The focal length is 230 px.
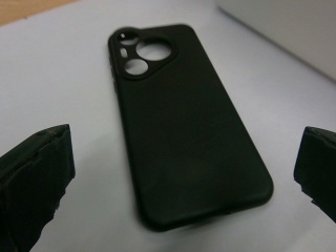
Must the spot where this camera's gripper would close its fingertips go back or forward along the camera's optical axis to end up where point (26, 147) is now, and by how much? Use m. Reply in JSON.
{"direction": "back", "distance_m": 0.044}

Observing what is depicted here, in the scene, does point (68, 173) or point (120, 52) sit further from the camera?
point (120, 52)

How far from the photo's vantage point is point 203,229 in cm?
12.2

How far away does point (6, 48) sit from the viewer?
0.633ft

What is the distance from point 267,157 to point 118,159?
9.5 cm

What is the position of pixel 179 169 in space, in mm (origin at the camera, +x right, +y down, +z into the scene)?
(7, 25, 130)

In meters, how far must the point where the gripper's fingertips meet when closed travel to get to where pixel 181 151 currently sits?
0.02

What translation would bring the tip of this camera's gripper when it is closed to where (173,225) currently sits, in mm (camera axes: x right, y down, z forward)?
(-4, 43, 3)

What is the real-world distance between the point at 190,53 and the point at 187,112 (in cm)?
5.8

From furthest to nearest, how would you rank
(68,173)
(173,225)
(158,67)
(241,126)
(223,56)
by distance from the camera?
(223,56), (158,67), (241,126), (173,225), (68,173)

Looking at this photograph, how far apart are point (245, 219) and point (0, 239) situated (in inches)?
4.43

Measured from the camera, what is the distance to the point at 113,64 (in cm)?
17.5

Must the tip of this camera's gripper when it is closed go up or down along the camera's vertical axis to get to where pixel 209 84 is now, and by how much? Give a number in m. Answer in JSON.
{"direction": "up", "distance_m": 0.038}

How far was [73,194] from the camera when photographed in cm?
12.9

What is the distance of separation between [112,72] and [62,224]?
11.4 cm

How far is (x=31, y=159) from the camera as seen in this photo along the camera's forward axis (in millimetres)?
65

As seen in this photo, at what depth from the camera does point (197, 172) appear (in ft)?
0.43

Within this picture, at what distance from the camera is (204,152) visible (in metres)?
0.14

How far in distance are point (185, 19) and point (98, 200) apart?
0.19m

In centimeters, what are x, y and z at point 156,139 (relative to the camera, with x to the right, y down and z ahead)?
(-0.8, 0.9, 14.0)

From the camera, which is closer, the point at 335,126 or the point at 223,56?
the point at 335,126

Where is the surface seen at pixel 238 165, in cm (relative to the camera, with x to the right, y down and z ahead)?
(4.1, 2.3, 13.3)

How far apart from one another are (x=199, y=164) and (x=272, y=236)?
0.05m

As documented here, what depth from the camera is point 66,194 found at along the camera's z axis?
0.422ft

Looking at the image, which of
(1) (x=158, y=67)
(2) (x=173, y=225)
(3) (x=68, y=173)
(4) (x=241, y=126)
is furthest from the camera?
(1) (x=158, y=67)

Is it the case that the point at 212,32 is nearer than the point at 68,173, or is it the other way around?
the point at 68,173

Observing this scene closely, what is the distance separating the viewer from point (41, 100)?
0.16m
